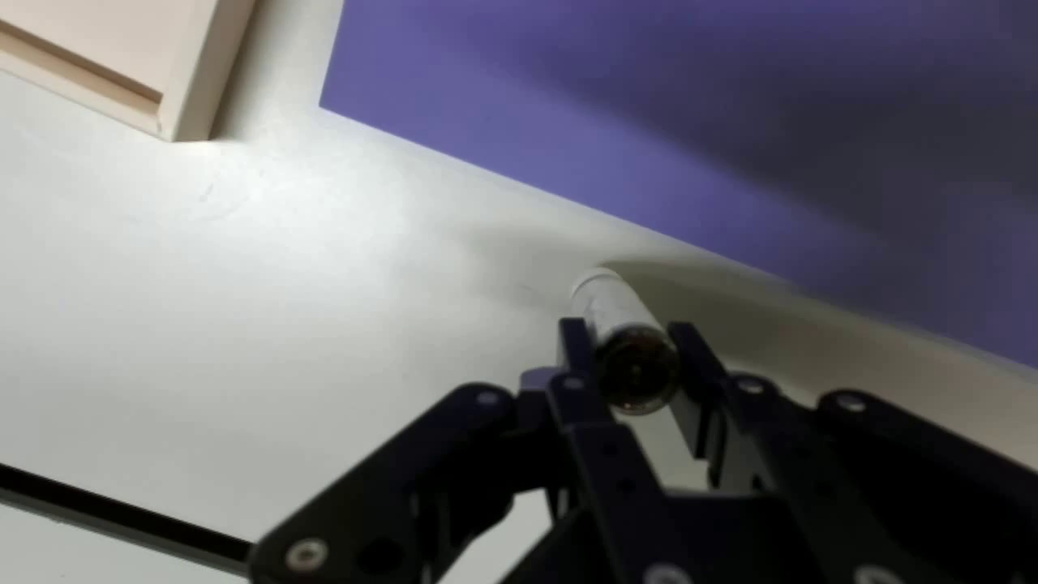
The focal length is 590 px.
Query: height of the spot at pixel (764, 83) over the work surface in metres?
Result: About 0.000 meters
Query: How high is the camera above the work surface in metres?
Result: About 0.228 meters
